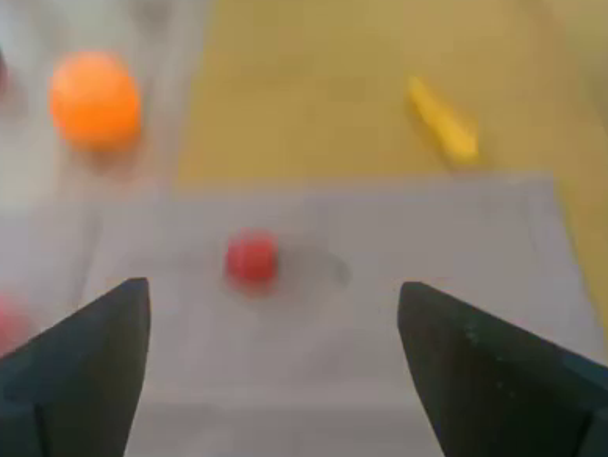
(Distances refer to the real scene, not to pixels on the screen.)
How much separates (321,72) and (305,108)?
1.25 inches

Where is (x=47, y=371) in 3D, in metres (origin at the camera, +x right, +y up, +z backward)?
(-0.034, -0.019, -0.063)

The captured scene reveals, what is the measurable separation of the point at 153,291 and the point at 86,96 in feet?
0.379

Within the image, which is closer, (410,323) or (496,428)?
(496,428)

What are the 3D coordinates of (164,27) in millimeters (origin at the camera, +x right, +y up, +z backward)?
(-102, 147, -361)

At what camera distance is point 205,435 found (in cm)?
20.7

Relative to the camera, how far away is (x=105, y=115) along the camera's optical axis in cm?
27.1

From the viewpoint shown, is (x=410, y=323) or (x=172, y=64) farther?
(x=172, y=64)

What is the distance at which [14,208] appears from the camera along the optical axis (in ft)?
0.910

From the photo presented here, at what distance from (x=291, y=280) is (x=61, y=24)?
291 mm

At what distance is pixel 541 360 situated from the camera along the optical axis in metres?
0.078

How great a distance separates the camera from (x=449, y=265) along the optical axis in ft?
0.801

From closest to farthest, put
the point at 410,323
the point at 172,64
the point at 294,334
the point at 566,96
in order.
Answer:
1. the point at 410,323
2. the point at 294,334
3. the point at 566,96
4. the point at 172,64

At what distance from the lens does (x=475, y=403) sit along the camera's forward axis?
85 millimetres

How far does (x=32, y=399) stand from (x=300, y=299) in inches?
7.51

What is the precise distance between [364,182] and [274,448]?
13.8cm

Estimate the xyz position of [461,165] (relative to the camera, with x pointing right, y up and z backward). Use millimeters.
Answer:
(78, 32, -273)

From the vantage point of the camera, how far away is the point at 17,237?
10.82 inches

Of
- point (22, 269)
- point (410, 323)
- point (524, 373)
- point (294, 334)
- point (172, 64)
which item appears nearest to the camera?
point (524, 373)

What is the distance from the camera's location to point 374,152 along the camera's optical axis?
282 millimetres

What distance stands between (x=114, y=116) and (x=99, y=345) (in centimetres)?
23.1

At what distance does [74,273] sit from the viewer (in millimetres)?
258

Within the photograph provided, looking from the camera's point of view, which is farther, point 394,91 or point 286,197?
point 394,91
